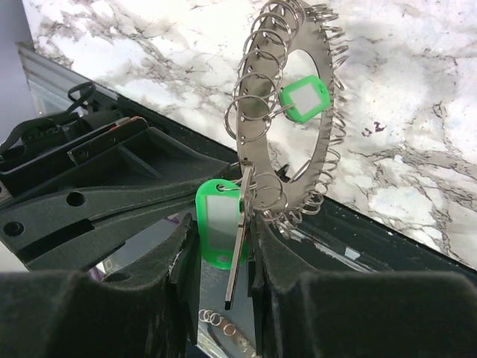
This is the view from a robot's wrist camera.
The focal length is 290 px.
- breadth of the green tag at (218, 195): 1.7 cm
